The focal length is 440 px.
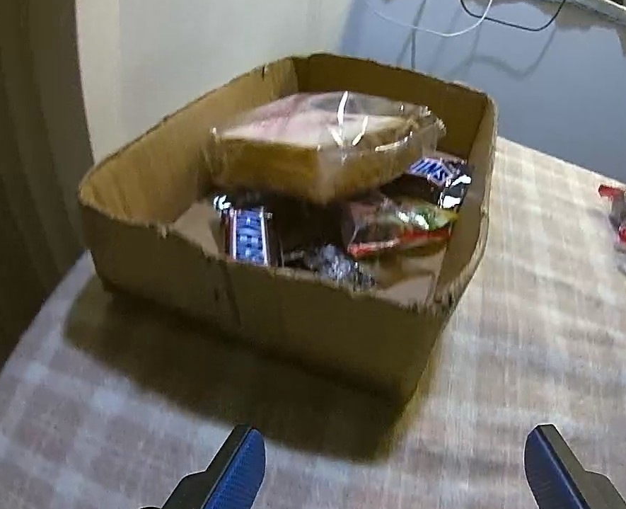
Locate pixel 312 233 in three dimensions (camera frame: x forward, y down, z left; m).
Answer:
(0.233, -0.011, 0.001)

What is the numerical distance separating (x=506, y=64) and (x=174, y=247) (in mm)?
746

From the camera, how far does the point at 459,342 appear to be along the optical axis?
19.2 centimetres

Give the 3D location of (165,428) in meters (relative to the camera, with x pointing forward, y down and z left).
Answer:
(0.151, 0.063, 0.059)

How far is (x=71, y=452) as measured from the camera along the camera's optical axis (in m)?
0.139

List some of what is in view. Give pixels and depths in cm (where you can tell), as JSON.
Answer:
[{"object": "blue-labelled bar", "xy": [250, 236], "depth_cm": 20.5}, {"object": "open brown cardboard box", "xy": [291, 310], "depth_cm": 14.7}, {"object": "red-and-green packet", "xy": [400, 225], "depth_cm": 21.3}, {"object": "clear-wrapped pale sandwich cake", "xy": [326, 147]}]

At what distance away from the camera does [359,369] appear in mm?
159

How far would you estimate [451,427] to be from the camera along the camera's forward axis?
0.516 feet

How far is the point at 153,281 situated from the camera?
0.171 meters

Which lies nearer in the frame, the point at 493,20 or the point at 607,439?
the point at 607,439

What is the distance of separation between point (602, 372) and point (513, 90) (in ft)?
2.228

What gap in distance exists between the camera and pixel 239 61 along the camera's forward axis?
0.385 meters

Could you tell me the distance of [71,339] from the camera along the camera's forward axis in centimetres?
18.0

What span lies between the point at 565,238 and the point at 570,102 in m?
0.569

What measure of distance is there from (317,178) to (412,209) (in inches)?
2.41

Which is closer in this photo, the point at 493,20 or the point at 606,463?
the point at 606,463

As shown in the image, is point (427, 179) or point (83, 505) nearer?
point (83, 505)

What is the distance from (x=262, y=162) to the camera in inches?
8.85
